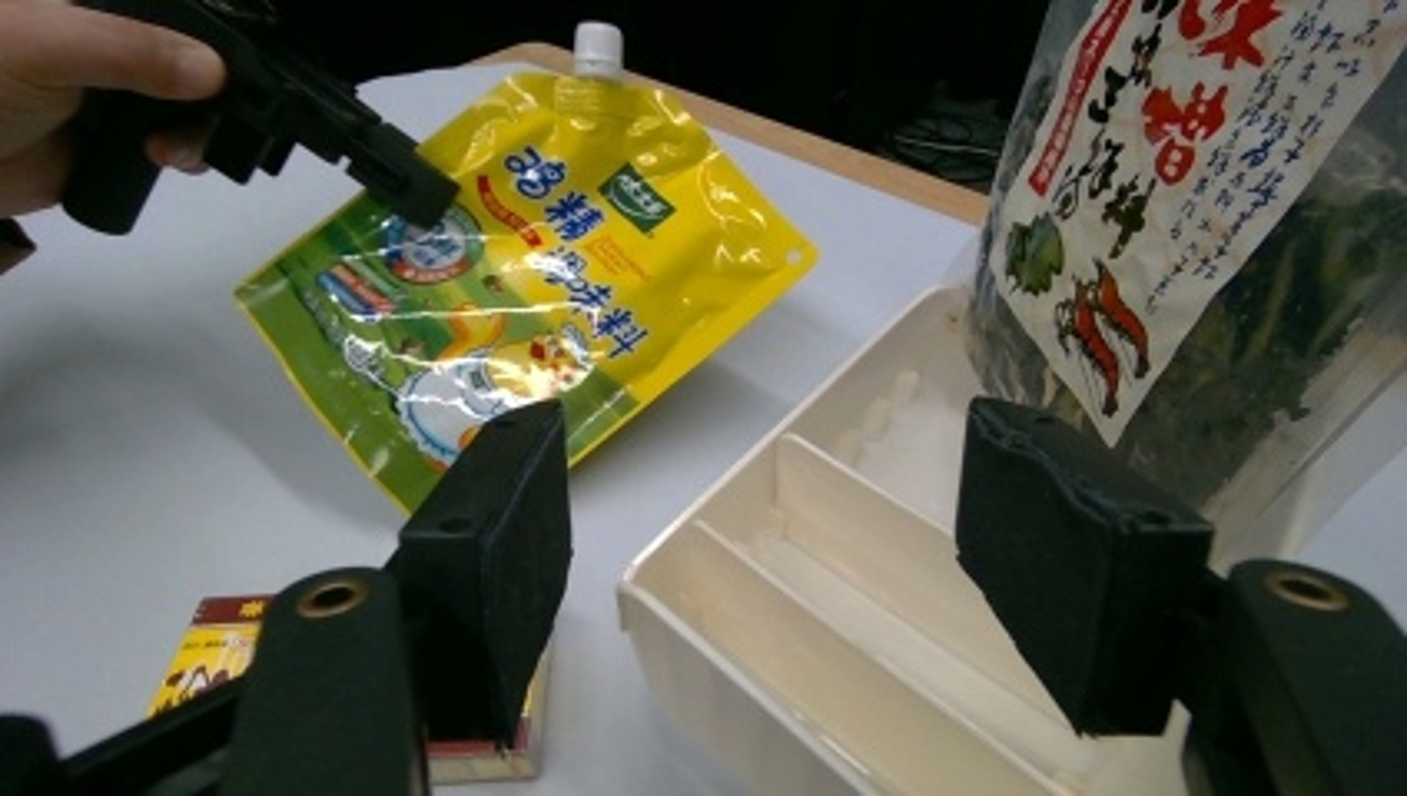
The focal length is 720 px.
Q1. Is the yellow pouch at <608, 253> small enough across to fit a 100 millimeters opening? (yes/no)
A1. no

